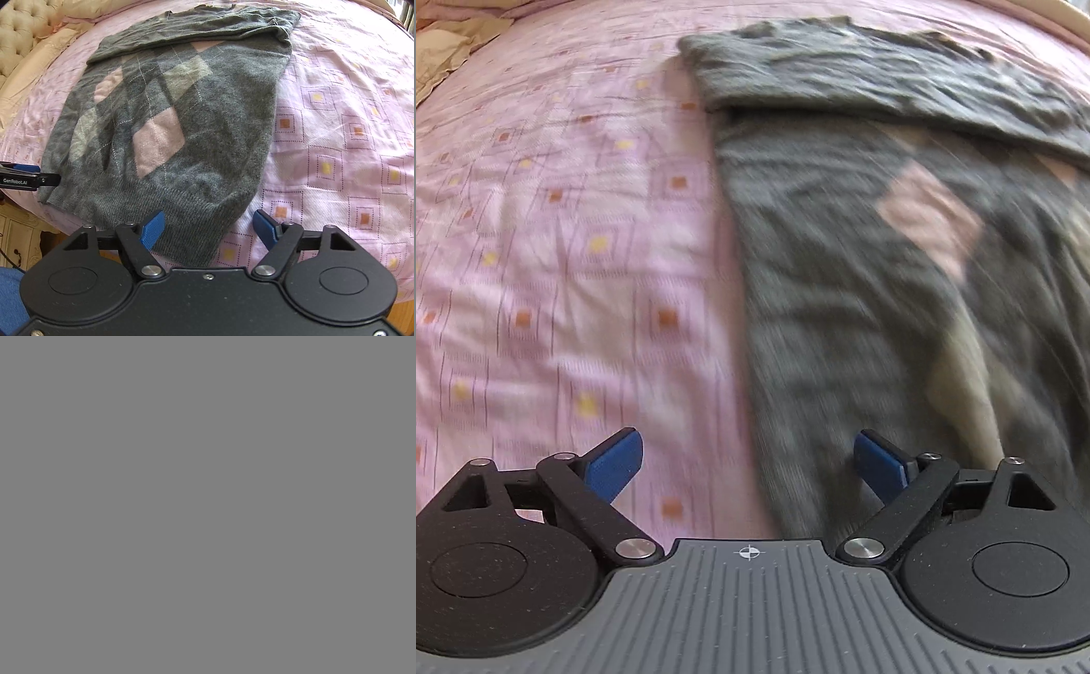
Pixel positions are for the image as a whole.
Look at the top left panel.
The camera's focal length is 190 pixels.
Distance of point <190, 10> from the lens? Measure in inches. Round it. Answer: Approximately 14 in
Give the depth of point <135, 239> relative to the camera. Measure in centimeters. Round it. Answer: Approximately 8 cm
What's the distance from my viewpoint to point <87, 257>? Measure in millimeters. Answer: Approximately 56 mm
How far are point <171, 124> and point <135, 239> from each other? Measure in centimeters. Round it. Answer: Approximately 16 cm
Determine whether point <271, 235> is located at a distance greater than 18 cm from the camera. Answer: No
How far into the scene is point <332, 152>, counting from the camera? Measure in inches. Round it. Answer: Approximately 7 in
